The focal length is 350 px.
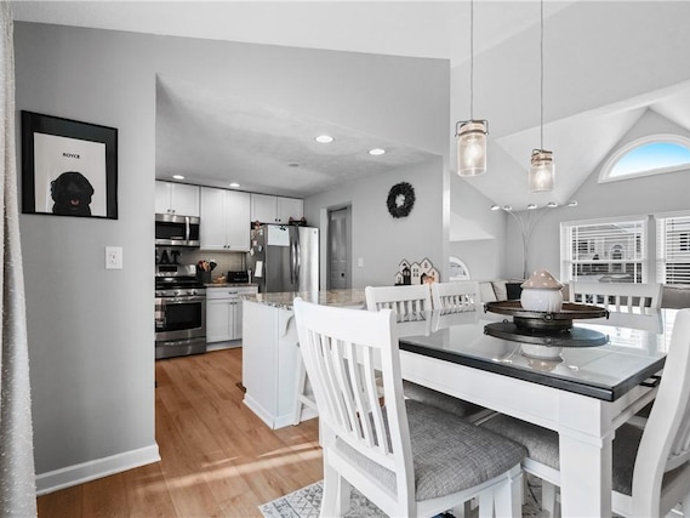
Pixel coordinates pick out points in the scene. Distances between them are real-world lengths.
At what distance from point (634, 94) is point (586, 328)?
11.5 feet

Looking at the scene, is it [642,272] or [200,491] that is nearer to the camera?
[200,491]

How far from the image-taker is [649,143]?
20.3 ft

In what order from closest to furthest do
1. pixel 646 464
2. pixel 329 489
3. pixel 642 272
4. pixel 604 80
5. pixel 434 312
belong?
1. pixel 646 464
2. pixel 329 489
3. pixel 434 312
4. pixel 604 80
5. pixel 642 272

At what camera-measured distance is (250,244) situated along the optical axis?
16.2 feet

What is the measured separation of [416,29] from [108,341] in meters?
2.99

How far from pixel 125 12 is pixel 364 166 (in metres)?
2.51

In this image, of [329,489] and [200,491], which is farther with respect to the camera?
[200,491]

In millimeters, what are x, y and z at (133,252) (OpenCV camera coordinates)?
(-1138, -33, 1845)

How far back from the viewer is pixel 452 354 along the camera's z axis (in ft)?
3.75

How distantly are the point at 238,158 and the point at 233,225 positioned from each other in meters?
1.55

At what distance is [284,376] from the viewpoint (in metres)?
2.41

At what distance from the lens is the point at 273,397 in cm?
239

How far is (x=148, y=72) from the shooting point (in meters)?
1.89

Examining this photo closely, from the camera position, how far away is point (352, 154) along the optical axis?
340cm

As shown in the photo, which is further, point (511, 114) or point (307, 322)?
point (511, 114)

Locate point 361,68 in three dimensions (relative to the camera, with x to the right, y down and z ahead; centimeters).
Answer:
(13, -151, 282)

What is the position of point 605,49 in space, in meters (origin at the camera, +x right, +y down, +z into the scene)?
(2.42, -1.96, 3.44)

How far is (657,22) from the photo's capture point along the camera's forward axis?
315cm

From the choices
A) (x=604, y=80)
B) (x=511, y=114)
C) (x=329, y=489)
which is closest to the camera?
(x=329, y=489)

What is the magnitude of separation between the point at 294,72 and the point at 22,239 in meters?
1.88

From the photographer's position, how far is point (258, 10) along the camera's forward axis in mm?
2019

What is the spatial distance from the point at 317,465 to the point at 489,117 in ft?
15.3
